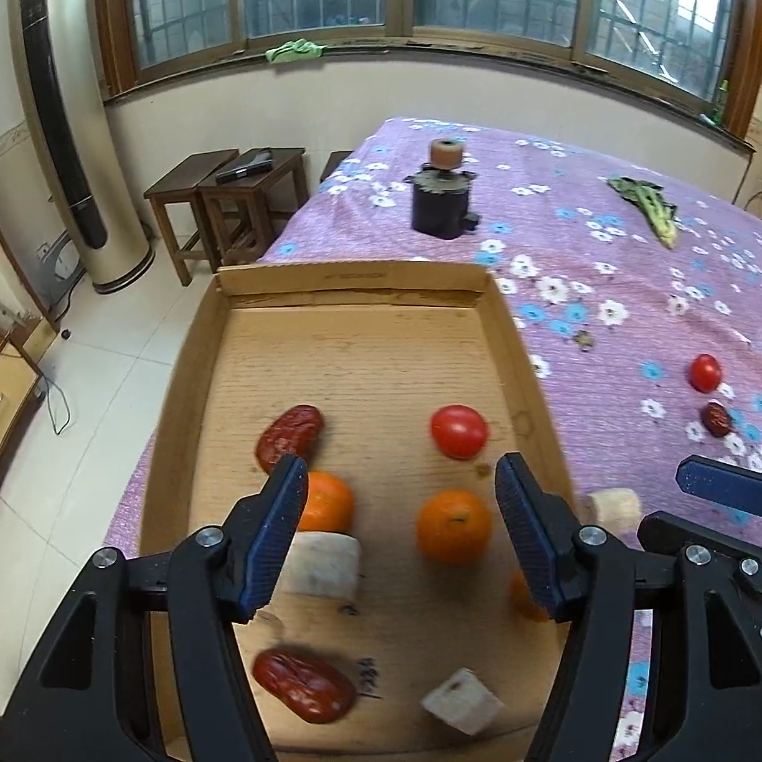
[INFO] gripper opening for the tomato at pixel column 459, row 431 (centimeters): 3.3
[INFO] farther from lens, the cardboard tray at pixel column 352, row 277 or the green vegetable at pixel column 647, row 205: green vegetable
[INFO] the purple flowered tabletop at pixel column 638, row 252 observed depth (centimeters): 37.2
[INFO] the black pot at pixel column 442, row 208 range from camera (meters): 0.338
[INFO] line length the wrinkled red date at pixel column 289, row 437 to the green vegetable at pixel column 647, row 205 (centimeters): 53.1
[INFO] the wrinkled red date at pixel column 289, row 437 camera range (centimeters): 18.7
